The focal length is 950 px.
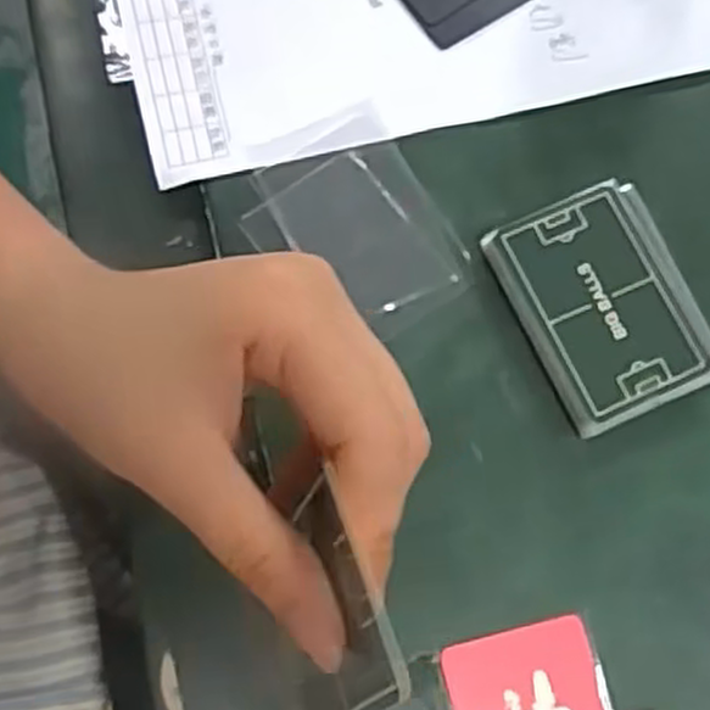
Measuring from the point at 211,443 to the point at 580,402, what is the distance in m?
0.177

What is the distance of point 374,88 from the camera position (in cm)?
40.2

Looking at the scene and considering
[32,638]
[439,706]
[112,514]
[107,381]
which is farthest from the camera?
[112,514]

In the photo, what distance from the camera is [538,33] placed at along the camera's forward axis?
16.30 inches

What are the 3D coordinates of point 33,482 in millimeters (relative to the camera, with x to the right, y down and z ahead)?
(-136, 54, 404)

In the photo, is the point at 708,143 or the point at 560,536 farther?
the point at 708,143

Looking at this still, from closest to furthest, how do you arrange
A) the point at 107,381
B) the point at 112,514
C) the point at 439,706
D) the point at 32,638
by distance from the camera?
the point at 107,381 < the point at 439,706 < the point at 32,638 < the point at 112,514

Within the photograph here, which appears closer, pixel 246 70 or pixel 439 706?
pixel 439 706

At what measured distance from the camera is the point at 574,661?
1.114 ft

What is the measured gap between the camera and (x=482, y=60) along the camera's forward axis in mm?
410

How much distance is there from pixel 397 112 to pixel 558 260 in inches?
3.74

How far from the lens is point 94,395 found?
0.773 feet

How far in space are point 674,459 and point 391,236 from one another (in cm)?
14.1

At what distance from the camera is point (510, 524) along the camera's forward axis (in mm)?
352

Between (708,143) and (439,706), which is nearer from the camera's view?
(439,706)

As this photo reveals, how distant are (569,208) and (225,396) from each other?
0.659 ft

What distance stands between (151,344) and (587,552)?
19.7cm

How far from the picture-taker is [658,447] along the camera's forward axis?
361 mm

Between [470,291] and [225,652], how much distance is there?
168 millimetres

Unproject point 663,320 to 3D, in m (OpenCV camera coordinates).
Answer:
(0.119, -0.013, 0.364)

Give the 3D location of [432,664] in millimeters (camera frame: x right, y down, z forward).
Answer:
(28, 112, 339)

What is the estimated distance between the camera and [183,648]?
353 millimetres

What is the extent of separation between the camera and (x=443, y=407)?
0.366m
